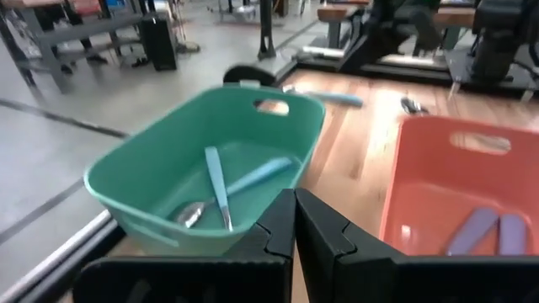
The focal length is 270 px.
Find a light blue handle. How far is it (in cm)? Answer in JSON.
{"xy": [275, 165], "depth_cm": 30.9}
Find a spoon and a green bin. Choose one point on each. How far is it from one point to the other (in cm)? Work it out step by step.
Spoon: at (189, 215), depth ≈ 25.6 cm
Green bin: at (146, 179), depth ≈ 25.3 cm
Difference in the image plane ≈ 5.2 cm
Depth difference = 25.6 - 25.3 = 0.3 cm
Distance = √(difference in the image plane² + depth difference²) = √(5.2² + 0.3²) = 5.2 cm
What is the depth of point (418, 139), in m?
0.266
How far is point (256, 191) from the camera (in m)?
0.291
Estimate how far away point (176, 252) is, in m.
0.191
